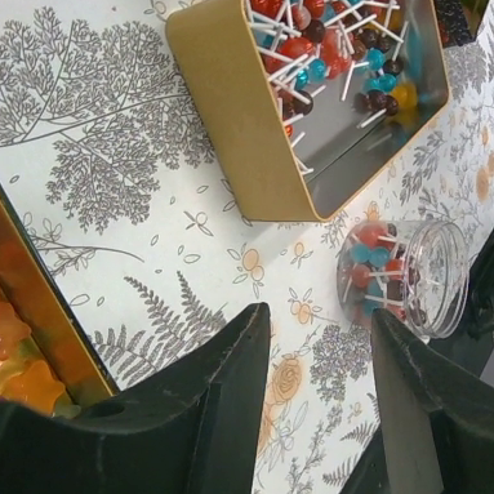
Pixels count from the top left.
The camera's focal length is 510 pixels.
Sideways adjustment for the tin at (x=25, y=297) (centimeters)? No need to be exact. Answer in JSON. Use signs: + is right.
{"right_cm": -10}
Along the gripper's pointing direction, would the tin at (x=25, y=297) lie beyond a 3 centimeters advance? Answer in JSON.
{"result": false}
